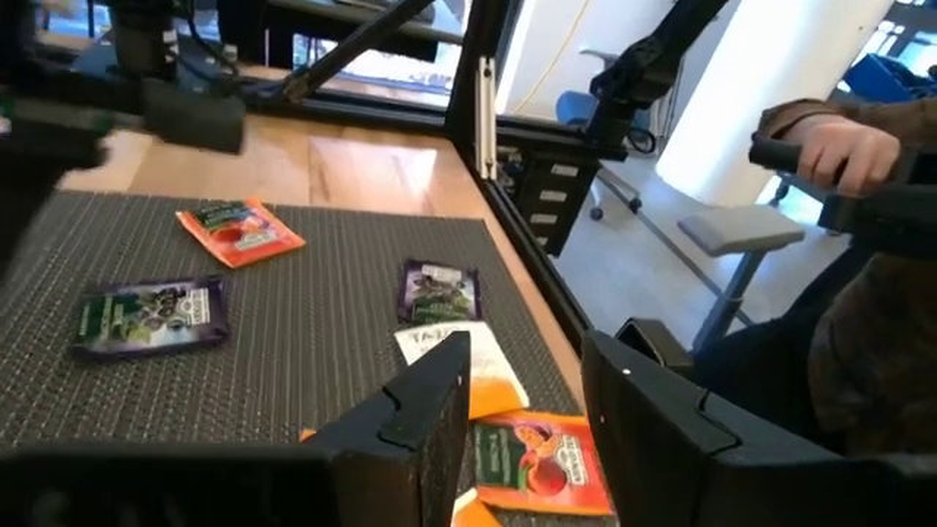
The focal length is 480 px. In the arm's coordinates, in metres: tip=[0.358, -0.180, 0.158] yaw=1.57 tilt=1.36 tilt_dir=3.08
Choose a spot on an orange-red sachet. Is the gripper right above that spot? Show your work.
Orange-red sachet: at (535, 461)
Going straight down, the gripper lands: below the picture
Error right in the picture ≈ 0.070 m
Error up in the picture ≈ 0.089 m
Picture right, in the arm's axes = (cos(yaw), sin(yaw)) = (cos(1.57), sin(1.57)) = (0.001, 1.000)
Picture up, in the arm's axes = (-sin(yaw), cos(yaw)) = (-1.000, 0.001)
Move = error right × picture right + error up × picture up = 0.070 × (0.001, 1.000) + 0.089 × (-1.000, 0.001) = (-0.089, 0.070) m
Target = tip + move = (0.358, -0.180) + (-0.089, 0.070) = (0.269, -0.110) m
Distance to move = √((-0.089)² + 0.070²) = 0.113 m
Lined up (within 0.02 m)? 0.113 ≥ 0.02, so no
